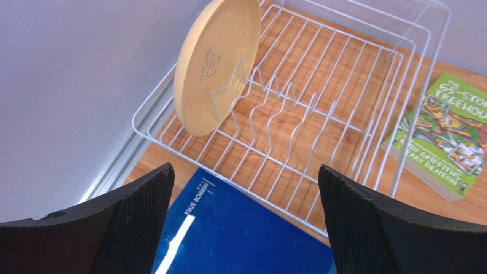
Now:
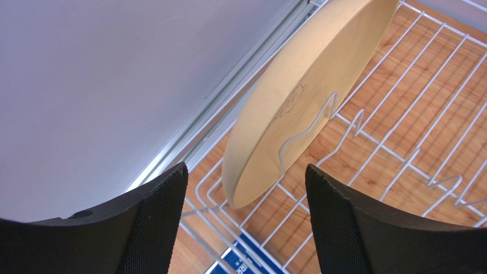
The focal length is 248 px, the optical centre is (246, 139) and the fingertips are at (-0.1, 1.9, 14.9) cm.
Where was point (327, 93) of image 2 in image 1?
[235, 61]
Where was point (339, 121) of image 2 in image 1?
[255, 88]
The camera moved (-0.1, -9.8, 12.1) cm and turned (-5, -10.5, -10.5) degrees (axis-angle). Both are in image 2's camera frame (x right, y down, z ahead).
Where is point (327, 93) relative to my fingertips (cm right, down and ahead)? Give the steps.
Same point in image 1: (235, 61)
Lens distortion: small
Corrected for the turn = (235, 61) rotated by (5, 10.5, 10.5) degrees = (298, 39)
Shift in y = 39 - 93 = -54 px
Pixels from centre = 39 - 139 = -100 px
Depth = (focal length × move down - pixels from centre × move ahead) / shift = (248 × (-9.8) - (-100) × 12.1) / (-54) = (-2430.4 - (-1210)) / (-54) = -1220.4 / (-54) = 22.6 cm
Right of the camera = (x - centre x) × depth / focal length = (327 - 246) × 22.6 / 248 = 7.4 cm
Down from the camera = (y - centre y) × depth / focal length = (93 - 139) × 22.6 / 248 = -4.2 cm
Offset = (right, down, depth) - fingertips = (7.4, -4.2, 22.6) - (-0.1, 1.9, 14.9) = (7.5, -6.1, 7.7) cm
Would the fingertips close on that exact spot? no
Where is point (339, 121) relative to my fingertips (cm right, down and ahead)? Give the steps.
Same point in image 1: (255, 88)
Lens distortion: small
Corrected for the turn = (255, 88) rotated by (5, 10.5, 10.5) degrees = (314, 70)
Shift in y = 70 - 121 = -51 px
Pixels from centre = 70 - 139 = -69 px
Depth = (focal length × move down - pixels from centre × move ahead) / shift = (248 × (-9.8) - (-69) × 12.1) / (-51) = (-2430.4 - (-834.9)) / (-51) = -1595.5 / (-51) = 31.3 cm
Right of the camera = (x - centre x) × depth / focal length = (339 - 246) × 31.3 / 248 = 11.7 cm
Down from the camera = (y - centre y) × depth / focal length = (121 - 139) × 31.3 / 248 = -2.3 cm
Offset = (right, down, depth) - fingertips = (11.7, -2.3, 31.3) - (-0.1, 1.9, 14.9) = (11.8, -4.2, 16.4) cm
Would the fingertips close on that exact spot? no
